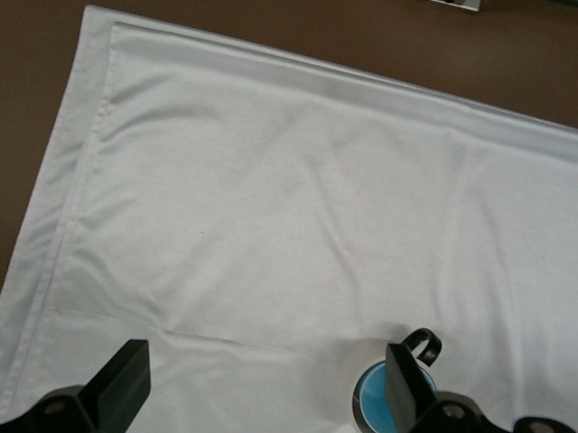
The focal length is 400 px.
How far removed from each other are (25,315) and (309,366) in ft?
1.12

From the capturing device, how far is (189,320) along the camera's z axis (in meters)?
0.48

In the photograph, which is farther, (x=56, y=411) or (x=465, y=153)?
(x=465, y=153)

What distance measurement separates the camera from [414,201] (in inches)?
19.30

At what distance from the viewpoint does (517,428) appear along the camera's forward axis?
9.8 cm

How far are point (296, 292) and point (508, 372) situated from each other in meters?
0.27

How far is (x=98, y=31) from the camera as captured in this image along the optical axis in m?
0.50

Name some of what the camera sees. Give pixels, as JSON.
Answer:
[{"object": "cup", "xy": [377, 397]}, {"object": "mug", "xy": [373, 355]}]

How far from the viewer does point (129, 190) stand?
489mm

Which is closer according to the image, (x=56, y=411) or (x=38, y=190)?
(x=56, y=411)

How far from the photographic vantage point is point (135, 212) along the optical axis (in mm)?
487

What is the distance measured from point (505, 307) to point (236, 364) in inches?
13.03

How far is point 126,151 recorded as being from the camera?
49.2 cm

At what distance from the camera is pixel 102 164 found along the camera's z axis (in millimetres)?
490

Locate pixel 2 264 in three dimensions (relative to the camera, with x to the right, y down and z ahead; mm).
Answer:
(-343, 58, 483)

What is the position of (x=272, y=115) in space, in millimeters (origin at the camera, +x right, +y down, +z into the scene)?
(-20, -125, 496)

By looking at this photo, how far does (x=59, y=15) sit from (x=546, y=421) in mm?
620
